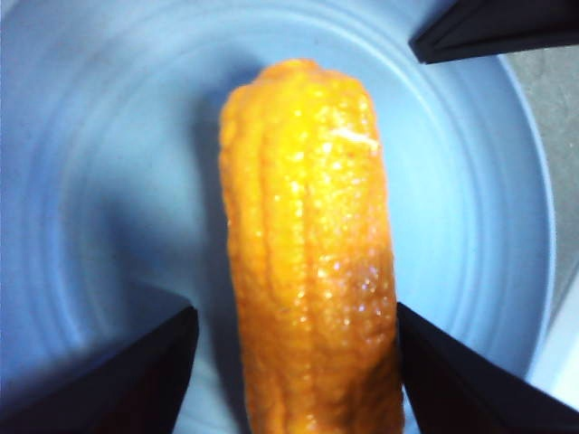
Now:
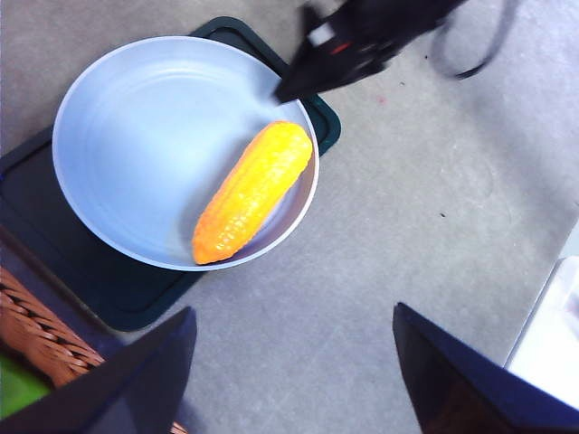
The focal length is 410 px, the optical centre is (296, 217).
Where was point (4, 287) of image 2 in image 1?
out of view
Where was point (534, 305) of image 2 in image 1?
out of view
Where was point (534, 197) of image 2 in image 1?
out of view
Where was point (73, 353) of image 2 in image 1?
out of view
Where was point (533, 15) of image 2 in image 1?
out of view
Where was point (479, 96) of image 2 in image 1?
out of view
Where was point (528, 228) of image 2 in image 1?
out of view
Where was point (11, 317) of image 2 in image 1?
out of view
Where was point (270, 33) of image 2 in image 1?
out of view
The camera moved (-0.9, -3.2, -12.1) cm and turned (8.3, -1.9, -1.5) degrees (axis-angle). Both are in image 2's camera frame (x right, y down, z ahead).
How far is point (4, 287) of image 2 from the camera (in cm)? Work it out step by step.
Same point in image 1: out of view, so can't triangulate
Depth by eye ~ 23.6 cm
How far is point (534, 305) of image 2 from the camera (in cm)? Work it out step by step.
Same point in image 1: out of view, so can't triangulate
Depth by eye ~ 41.5 cm
